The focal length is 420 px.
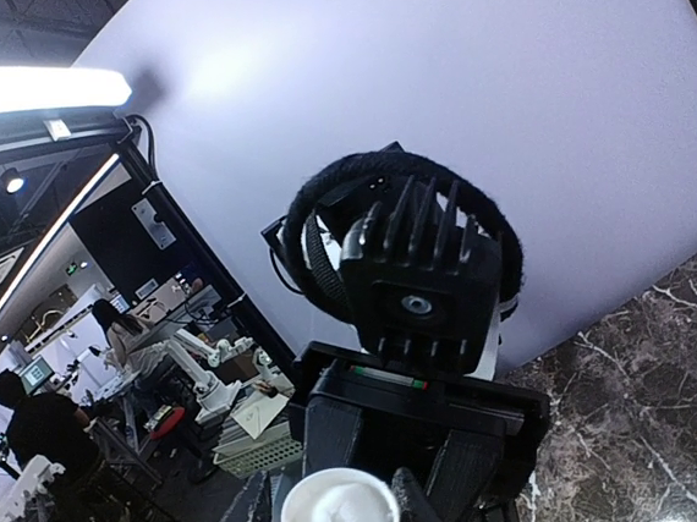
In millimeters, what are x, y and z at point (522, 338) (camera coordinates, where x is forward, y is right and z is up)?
(692, 310, -134)

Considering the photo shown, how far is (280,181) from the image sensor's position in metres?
0.654

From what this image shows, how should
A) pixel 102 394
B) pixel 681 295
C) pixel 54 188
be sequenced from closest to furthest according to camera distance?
1. pixel 681 295
2. pixel 102 394
3. pixel 54 188

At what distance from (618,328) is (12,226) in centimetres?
518.4

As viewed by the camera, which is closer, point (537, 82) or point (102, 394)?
point (537, 82)

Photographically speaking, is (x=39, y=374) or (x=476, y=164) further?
(x=39, y=374)

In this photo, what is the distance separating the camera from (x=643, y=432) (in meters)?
0.402

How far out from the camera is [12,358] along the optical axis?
8.239 ft

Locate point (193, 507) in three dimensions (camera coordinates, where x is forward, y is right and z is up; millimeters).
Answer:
(2260, -990, -1598)

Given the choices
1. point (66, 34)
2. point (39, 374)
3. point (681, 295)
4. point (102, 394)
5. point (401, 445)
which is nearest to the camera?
point (401, 445)

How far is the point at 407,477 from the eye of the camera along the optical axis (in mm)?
84

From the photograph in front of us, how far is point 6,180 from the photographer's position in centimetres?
247.5

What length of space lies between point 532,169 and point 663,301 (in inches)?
12.26

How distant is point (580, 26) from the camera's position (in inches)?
20.70

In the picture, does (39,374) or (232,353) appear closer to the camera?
(232,353)

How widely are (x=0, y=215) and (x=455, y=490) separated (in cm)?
489.6

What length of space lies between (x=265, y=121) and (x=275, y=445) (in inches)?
24.60

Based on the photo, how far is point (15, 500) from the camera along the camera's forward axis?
1.908 feet

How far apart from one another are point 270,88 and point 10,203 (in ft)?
14.433

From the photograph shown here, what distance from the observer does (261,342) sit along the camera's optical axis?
739 millimetres

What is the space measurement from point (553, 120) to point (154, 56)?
0.659 metres

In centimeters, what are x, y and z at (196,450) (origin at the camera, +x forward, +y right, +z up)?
(278.8, -113.7, -142.4)

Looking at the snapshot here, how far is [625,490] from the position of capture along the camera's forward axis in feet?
1.167
